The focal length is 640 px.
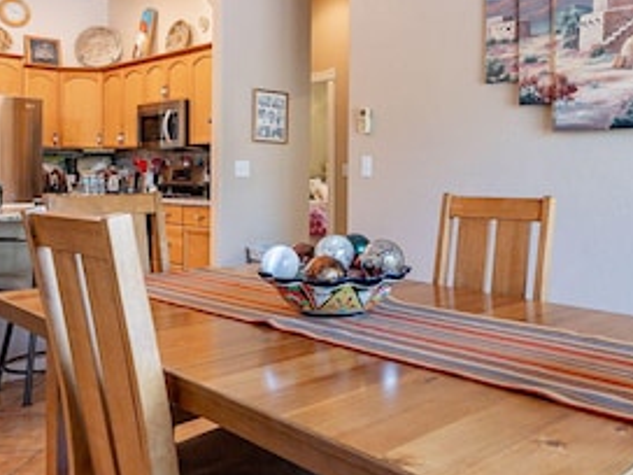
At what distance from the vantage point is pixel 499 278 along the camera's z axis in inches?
73.6

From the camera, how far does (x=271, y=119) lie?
14.6ft

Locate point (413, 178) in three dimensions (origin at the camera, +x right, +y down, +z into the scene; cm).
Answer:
(50, -31, 320)

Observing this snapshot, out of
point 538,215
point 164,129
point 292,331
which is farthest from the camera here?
point 164,129

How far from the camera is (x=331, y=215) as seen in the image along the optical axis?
5786 mm

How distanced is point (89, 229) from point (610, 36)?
206cm

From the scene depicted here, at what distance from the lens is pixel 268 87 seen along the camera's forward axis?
4.42 m

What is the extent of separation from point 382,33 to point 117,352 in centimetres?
262

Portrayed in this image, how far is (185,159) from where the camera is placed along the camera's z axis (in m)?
5.94

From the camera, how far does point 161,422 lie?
3.45 feet

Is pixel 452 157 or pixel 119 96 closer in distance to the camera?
pixel 452 157

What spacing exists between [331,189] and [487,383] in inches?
198

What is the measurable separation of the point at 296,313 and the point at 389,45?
2103 mm

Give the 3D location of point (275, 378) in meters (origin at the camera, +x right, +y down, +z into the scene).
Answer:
(-0.06, 0.22, 1.10)

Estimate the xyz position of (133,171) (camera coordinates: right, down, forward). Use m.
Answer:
(-1.66, -0.66, 6.39)

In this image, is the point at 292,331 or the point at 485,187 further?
the point at 485,187

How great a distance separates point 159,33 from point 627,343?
18.2ft

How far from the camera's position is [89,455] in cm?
135

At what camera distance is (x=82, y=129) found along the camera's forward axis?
6.35 meters

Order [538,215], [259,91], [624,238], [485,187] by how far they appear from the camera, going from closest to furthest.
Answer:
[538,215] < [624,238] < [485,187] < [259,91]

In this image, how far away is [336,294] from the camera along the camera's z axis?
4.84ft

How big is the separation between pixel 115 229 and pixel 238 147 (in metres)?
3.37

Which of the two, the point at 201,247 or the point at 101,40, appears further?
the point at 101,40
